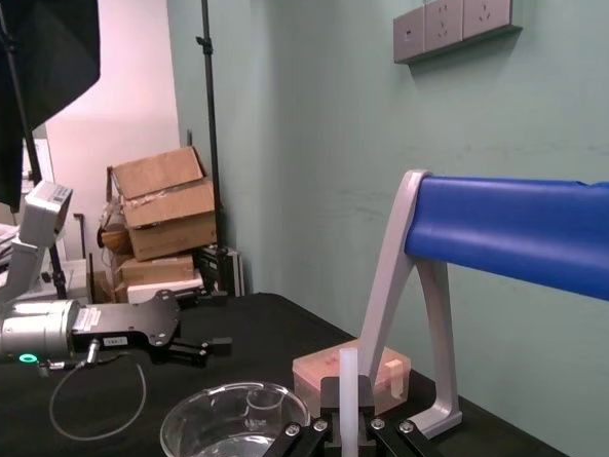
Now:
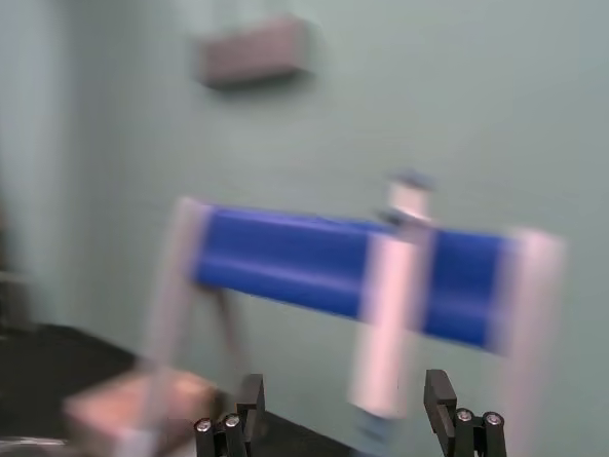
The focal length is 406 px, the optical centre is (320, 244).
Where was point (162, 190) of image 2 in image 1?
[355, 173]
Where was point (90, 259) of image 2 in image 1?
[290, 238]
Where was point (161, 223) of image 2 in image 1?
[353, 204]
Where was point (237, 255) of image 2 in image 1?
[462, 224]
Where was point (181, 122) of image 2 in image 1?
[375, 105]
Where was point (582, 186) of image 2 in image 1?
out of view
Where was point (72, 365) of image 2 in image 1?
[283, 327]
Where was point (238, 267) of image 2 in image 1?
[463, 237]
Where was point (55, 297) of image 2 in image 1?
[261, 270]
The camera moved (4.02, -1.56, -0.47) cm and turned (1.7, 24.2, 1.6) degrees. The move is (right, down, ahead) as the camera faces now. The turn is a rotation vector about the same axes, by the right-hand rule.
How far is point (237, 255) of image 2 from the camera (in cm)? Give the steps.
In image 1: (462, 224)
Lens distortion: small
Without the rotation = (462, 224) rotated by (-1.7, -24.2, -1.6) degrees = (285, 236)
Disparity in x = 285 − 237 = 48 px
Pixels from centre = 285 − 320 = -35 px
Depth = (focal length × move right − pixels from centre × move ahead) / disparity = (406 × 4.02 − (-35) × (-0.47)) / 48 = (1632.12 − 16.45) / 48 = 1615.67 / 48 = 33.7 cm
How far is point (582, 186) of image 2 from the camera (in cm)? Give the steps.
In image 1: out of view, so can't triangulate
Depth by eye ≈ 52.6 cm
